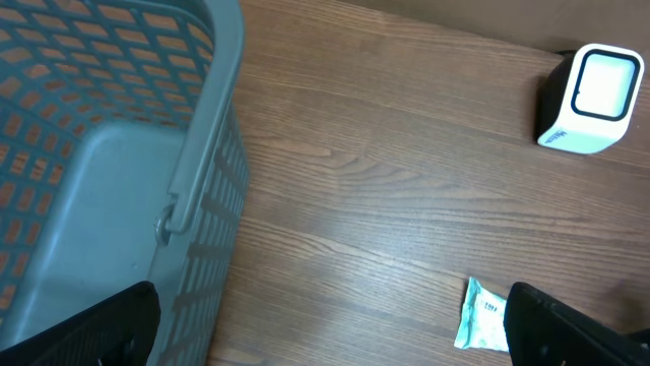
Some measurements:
- Is it point column 361, row 16 or point column 109, row 130 that's closer to the camera?
- point column 109, row 130
- Measure point column 586, row 65 to point column 500, row 202, straight line.
- 20.7 centimetres
- Point column 625, row 90: less than 20 centimetres from camera? Reply YES or NO.
- NO
- From this vantage point, how far off is point column 586, row 65?
- 42.4 centimetres
- what depth is point column 550, row 215 at
- 45.9 centimetres
- What's the depth of point column 397, row 345 in this frame?
- 41.5 centimetres
- Tell me the distance between point column 625, row 90 and point column 361, row 16.
- 38.0 centimetres
